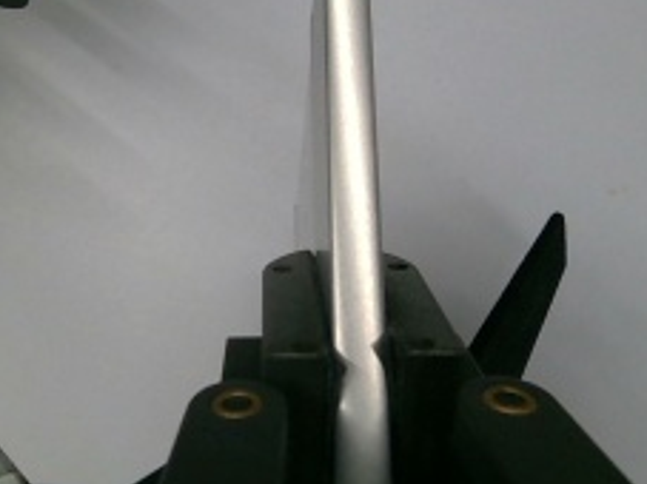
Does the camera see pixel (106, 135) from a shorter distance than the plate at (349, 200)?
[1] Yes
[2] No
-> 2
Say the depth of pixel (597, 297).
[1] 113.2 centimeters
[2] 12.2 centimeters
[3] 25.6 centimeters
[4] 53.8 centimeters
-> 3
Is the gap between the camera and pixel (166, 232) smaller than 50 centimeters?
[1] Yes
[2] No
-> 1
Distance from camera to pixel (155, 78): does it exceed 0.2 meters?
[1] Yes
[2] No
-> 1
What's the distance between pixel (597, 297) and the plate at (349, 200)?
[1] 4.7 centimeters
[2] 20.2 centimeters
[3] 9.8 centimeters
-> 2
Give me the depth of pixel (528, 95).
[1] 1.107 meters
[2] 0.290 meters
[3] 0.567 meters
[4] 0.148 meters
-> 2
